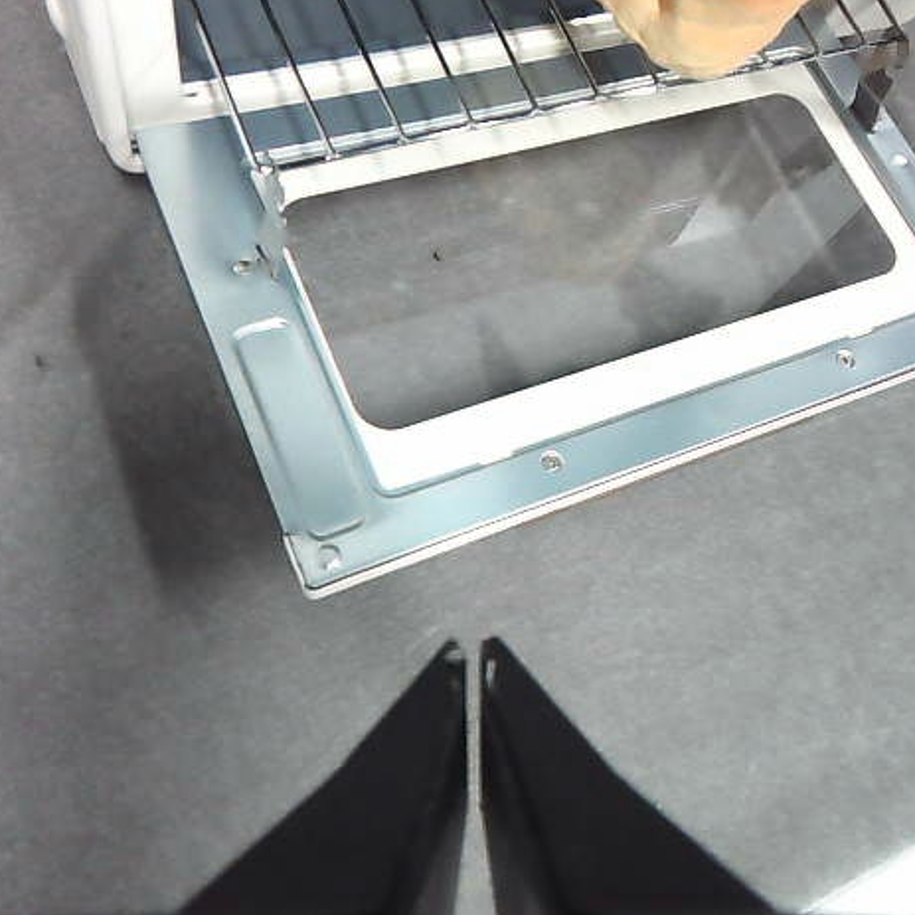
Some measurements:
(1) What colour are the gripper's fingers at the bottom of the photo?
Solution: Black
(2) Check whether the bread seen at (696,16) lies right of the TCP. (yes/no)
Solution: yes
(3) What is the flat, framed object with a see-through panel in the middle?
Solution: It is the open door of a toaster oven.
(4) As the gripper's camera sees it, which way, up or down, to aim at the bread seen at (696,16)?
Solution: up
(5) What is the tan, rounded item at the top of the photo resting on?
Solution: A metal wire rack
